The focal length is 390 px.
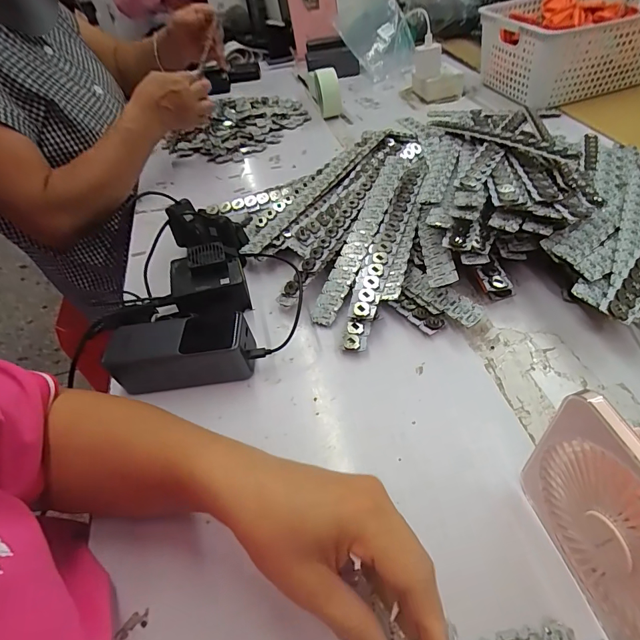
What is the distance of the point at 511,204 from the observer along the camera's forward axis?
0.397 metres

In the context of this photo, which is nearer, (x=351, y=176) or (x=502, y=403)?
(x=502, y=403)

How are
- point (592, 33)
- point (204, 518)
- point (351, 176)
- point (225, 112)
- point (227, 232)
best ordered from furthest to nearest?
point (225, 112)
point (592, 33)
point (351, 176)
point (227, 232)
point (204, 518)

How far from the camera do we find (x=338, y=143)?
0.805 meters

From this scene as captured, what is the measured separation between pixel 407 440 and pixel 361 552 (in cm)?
15.8

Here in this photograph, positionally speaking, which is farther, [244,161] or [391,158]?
[244,161]

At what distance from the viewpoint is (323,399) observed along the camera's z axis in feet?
1.227

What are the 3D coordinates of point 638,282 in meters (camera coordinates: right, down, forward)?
(0.305, -0.035, 0.341)

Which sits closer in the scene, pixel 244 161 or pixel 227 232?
pixel 227 232

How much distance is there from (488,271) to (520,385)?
137mm

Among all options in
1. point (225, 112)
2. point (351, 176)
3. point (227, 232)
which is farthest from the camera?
point (225, 112)

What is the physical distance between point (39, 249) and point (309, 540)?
78.4cm

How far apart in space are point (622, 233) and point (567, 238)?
2.35 inches

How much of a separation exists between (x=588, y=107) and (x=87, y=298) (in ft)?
3.395

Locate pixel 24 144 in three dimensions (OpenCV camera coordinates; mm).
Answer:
(-405, -238, 630)

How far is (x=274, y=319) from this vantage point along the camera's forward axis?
1.545 feet

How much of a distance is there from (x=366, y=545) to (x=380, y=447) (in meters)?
0.150

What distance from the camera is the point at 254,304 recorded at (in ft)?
1.605

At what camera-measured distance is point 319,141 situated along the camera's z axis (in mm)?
808

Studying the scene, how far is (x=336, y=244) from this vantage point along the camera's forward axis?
0.480m

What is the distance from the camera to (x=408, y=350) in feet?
1.298

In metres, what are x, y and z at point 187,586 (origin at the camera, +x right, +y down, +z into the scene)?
(-0.094, 0.194, 0.277)

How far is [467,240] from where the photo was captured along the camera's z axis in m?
0.402
